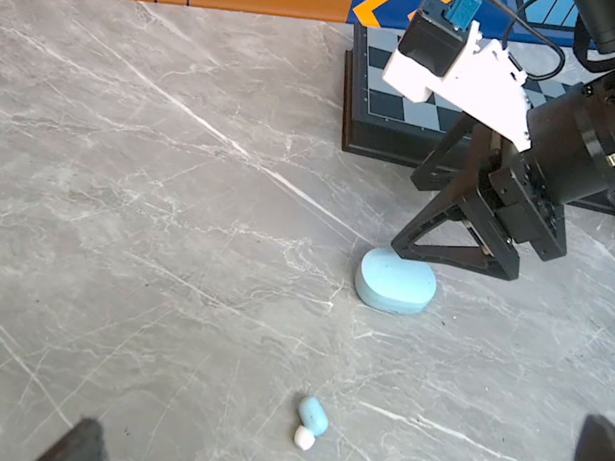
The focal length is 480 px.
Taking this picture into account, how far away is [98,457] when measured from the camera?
0.100 m

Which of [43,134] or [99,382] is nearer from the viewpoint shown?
[99,382]

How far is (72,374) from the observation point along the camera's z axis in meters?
0.302

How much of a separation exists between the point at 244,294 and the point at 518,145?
0.206 metres

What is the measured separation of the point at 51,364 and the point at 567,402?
0.349m

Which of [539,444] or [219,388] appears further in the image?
[539,444]

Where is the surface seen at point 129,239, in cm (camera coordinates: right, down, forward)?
(-12.5, 0.3, 35.7)

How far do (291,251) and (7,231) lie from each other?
0.632 ft

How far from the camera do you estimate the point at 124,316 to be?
32.6cm

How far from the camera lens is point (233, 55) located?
49.7cm

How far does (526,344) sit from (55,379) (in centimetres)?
32.7

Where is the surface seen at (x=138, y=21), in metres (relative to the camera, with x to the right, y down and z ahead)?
(-0.174, -0.204, 0.492)

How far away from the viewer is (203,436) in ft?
0.980

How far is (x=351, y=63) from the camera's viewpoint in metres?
0.486

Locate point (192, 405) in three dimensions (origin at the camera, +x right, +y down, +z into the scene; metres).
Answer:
(-0.067, 0.095, 0.306)

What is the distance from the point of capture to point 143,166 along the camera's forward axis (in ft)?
1.290

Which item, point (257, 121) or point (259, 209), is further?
point (257, 121)

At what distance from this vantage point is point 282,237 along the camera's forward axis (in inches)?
15.18

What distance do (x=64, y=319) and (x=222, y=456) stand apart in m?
0.125

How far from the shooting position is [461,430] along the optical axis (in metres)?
0.332

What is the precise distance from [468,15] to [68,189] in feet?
0.987

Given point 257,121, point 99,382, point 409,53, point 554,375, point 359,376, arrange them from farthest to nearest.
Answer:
point 257,121, point 554,375, point 359,376, point 99,382, point 409,53

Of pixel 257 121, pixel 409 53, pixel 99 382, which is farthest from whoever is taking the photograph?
pixel 257 121
